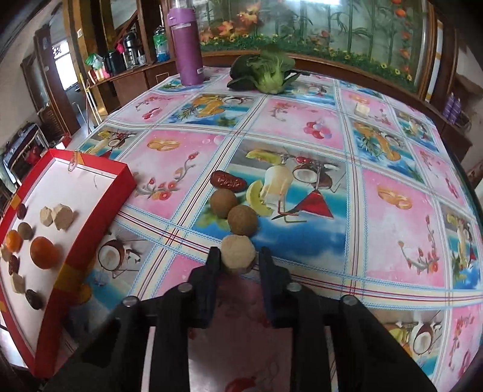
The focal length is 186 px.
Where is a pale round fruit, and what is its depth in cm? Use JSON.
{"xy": [238, 252], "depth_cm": 11.3}
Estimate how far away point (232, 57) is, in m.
0.923
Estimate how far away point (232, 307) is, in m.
0.108
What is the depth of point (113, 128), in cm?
26.9
